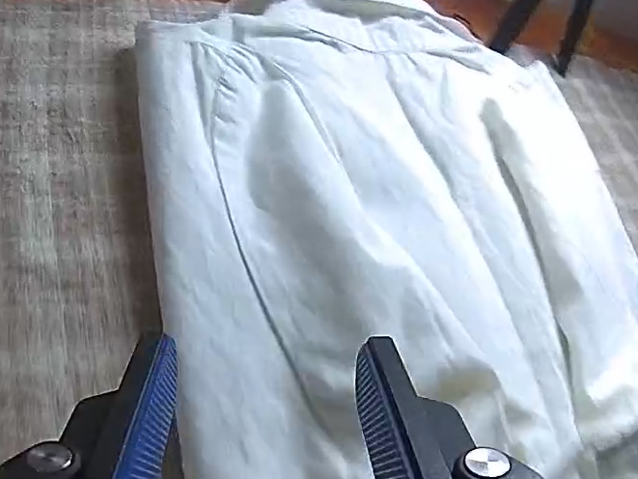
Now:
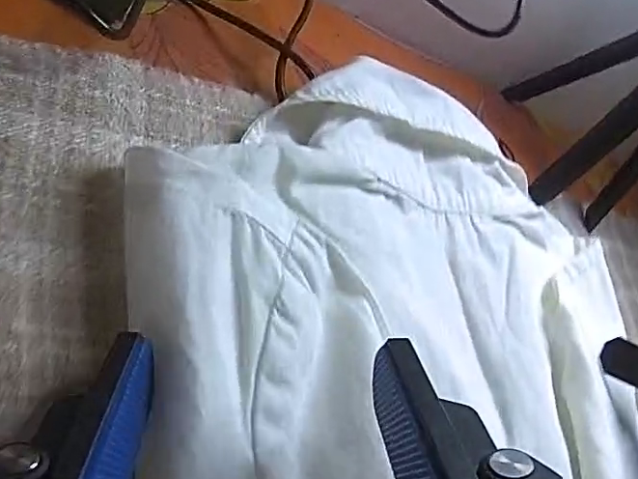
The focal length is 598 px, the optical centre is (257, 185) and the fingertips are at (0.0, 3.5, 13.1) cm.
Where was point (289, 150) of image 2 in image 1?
[238, 18]
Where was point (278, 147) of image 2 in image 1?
[231, 18]
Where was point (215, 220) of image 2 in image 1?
[181, 49]
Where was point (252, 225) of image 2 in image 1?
[204, 46]
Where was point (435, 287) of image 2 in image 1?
[373, 93]
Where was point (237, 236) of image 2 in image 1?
[195, 54]
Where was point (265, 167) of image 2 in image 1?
[225, 30]
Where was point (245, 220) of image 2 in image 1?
[199, 44]
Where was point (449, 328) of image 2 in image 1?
[390, 122]
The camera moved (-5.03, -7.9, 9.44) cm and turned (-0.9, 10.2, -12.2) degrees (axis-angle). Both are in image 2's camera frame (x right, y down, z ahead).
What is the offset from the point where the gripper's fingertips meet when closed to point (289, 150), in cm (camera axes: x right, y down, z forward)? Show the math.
Match in image 1: (238, 18)
Lens distortion: small
Without the rotation = (238, 18) rotated by (0.9, -10.2, 12.2) degrees = (168, -7)
Disparity in y = -7 - 150 = -157 px
Pixels from centre = -7 - 185 = -192 px
Depth = (focal length * move down - pixels from centre * move ahead) / disparity = (598 * (-7.9) - (-192) * 9.44) / (-157) = (-4724.2 - (-1812.48)) / (-157) = -2911.72 / (-157) = 18.5 cm
Right of the camera = (x - centre x) * depth / focal length = (289 - 257) * 18.5 / 598 = 1.0 cm
Down from the camera = (y - centre y) * depth / focal length = (150 - 185) * 18.5 / 598 = -1.1 cm
Offset = (right, down, depth) - fingertips = (1.0, -1.1, 18.5) - (0.0, 3.5, 13.1) = (1.0, -4.6, 5.4) cm
Is that point where the fingertips would close? no
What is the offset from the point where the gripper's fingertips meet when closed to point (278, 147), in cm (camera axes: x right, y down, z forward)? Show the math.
Match in image 1: (231, 18)
Lens distortion: small
Without the rotation = (231, 18) rotated by (0.9, -10.2, 12.2) degrees = (161, -9)
Disparity in y = -9 - 147 = -156 px
Pixels from centre = -9 - 185 = -194 px
Depth = (focal length * move down - pixels from centre * move ahead) / disparity = (598 * (-7.9) - (-194) * 9.44) / (-156) = (-4724.2 - (-1831.36)) / (-156) = -2892.84 / (-156) = 18.5 cm
Right of the camera = (x - centre x) * depth / focal length = (278 - 257) * 18.5 / 598 = 0.6 cm
Down from the camera = (y - centre y) * depth / focal length = (147 - 185) * 18.5 / 598 = -1.2 cm
Offset = (right, down, depth) - fingertips = (0.6, -1.2, 18.5) - (0.0, 3.5, 13.1) = (0.6, -4.7, 5.4) cm
Is that point where the fingertips would close? no
